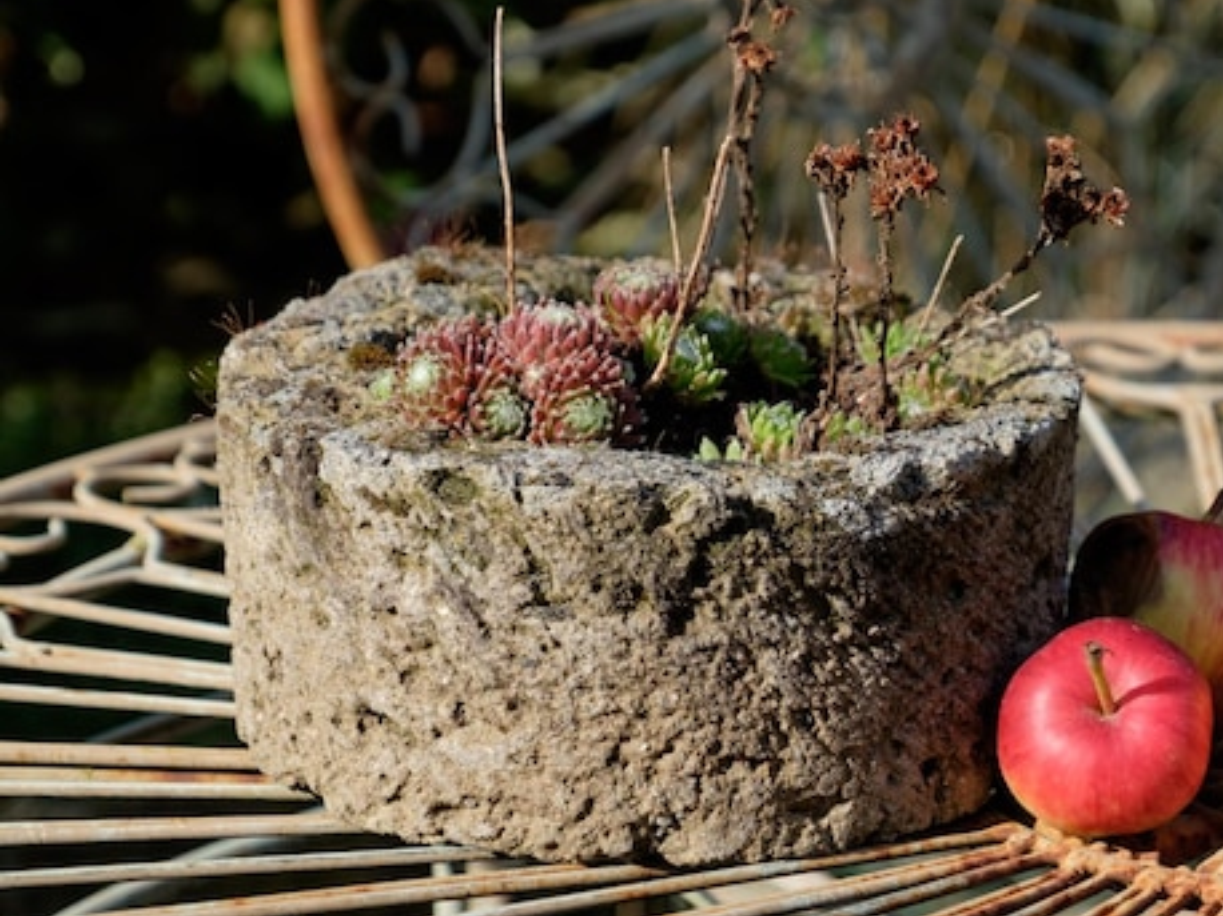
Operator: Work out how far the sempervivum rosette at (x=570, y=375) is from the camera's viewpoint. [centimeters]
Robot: 90.7 cm
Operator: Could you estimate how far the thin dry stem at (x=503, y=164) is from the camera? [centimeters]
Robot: 94.3 cm
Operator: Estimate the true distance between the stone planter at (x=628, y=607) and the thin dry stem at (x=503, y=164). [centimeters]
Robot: 15.3 cm
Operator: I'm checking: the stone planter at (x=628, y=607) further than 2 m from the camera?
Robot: No
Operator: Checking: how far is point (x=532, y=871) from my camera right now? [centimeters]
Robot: 89.6 cm
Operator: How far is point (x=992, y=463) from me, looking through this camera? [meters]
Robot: 0.913 m
